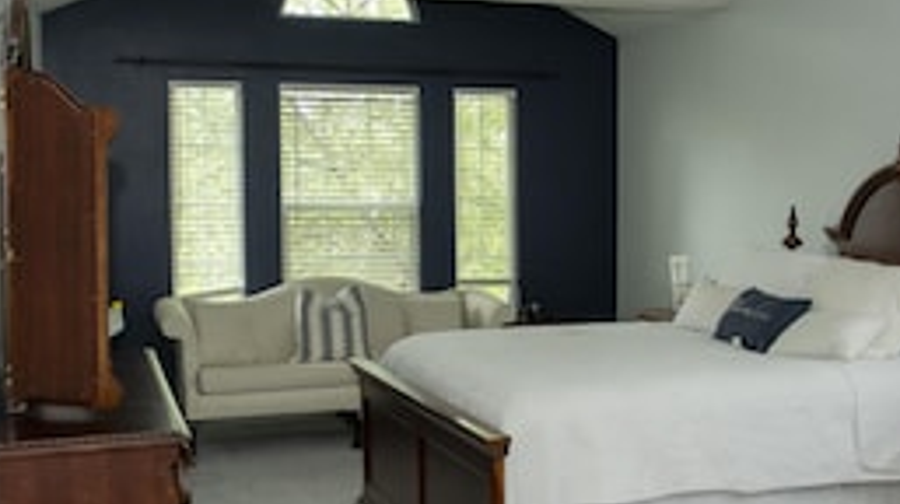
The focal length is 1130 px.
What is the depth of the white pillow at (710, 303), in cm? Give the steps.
Opposite edges: (675, 324), (746, 285)
Real size ≈ 35.0 cm
Size in pixels = √((746 - 675)² + (324 - 285)²) = 81 px
Depth = focal length · real size / size in pixels = 1130 · 35.0 / 81 = 488.3 cm
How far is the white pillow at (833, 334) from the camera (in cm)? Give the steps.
Opposite edges: (769, 350), (883, 326)
Real size ≈ 41.8 cm
Size in pixels = √((883 - 769)² + (350 - 326)²) = 116 px
Depth = focal length · real size / size in pixels = 1130 · 41.8 / 116 = 407.2 cm
